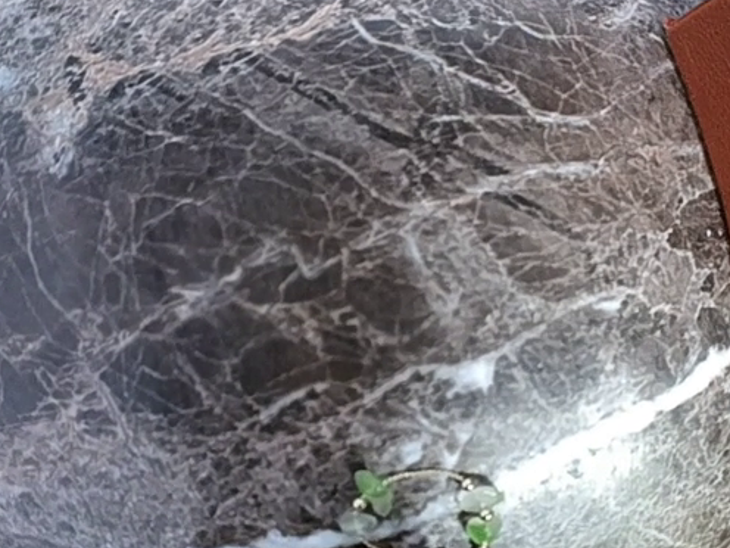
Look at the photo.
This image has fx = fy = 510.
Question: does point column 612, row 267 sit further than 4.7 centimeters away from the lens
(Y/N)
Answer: Y.

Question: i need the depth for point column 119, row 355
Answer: 8.9 centimeters.

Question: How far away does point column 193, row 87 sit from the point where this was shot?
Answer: 9.0 centimeters.

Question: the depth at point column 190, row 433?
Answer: 9.0 centimeters.

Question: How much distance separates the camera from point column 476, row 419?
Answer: 9.4 centimeters.

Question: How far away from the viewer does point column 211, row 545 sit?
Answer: 9.0 centimeters.

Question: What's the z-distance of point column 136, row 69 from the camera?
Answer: 8.9 centimeters.

